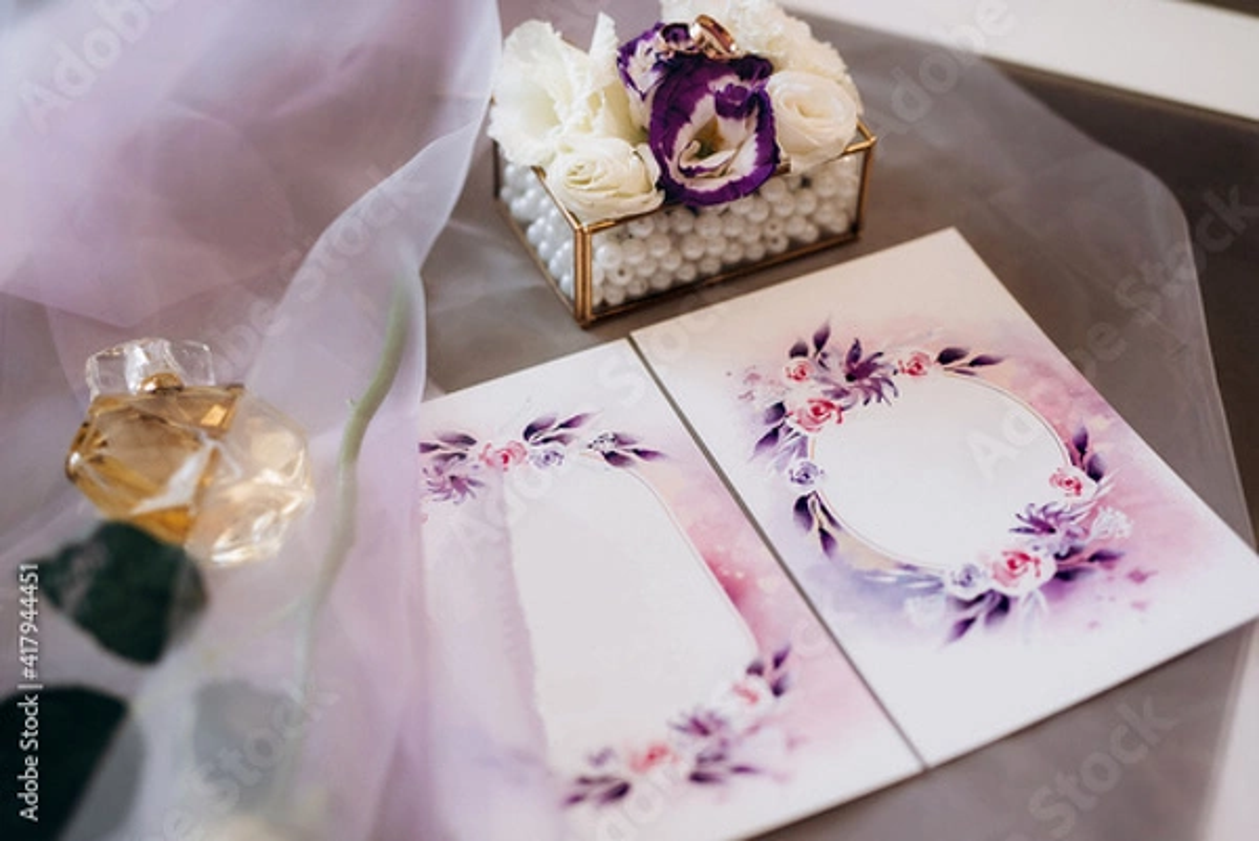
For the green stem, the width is 0.5 cm.
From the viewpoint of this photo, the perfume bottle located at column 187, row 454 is 62.7 cm away.
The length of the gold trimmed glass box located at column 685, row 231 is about 10.9 cm.
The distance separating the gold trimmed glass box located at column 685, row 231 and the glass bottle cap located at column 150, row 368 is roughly 17.7 cm.
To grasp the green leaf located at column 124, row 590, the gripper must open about 3.5 cm.
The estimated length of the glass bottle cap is 3.7 cm.
